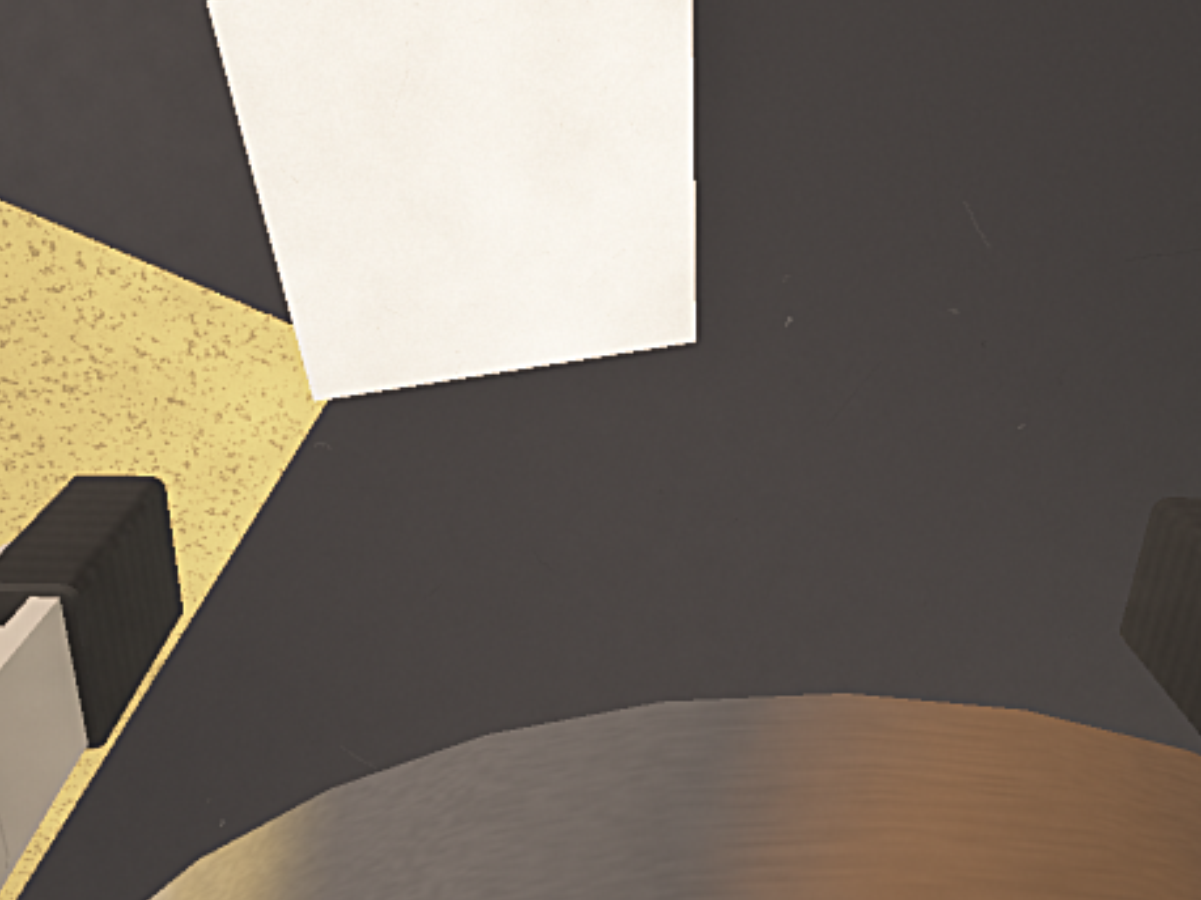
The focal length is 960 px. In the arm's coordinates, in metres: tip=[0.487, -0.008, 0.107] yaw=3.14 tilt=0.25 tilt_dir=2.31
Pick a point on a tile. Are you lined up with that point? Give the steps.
Tile: at (474, 160)
Where the gripper would land: (510, 121)
Error right in the image ≈ -0.009 m
Error up in the image ≈ -0.009 m
Image right, in the arm's axes = (cos(yaw), sin(yaw)) = (cos(3.14), sin(3.14)) = (-1.000, 0.002)
Image up, in the arm's axes = (-sin(yaw), cos(yaw)) = (-0.002, -1.000)
Move = error right × image right + error up × image up = -0.009 × (-1.000, 0.002) + (-0.009) × (-0.002, -1.000) = (0.009, 0.009) m
Target = tip + move = (0.487, -0.008) + (0.009, 0.009) = (0.496, 0.001) m
Length of the move = √(0.009² + 0.009²) = 0.013 m
Lined up (within 0.02 m)? 0.013 < 0.02, so yes
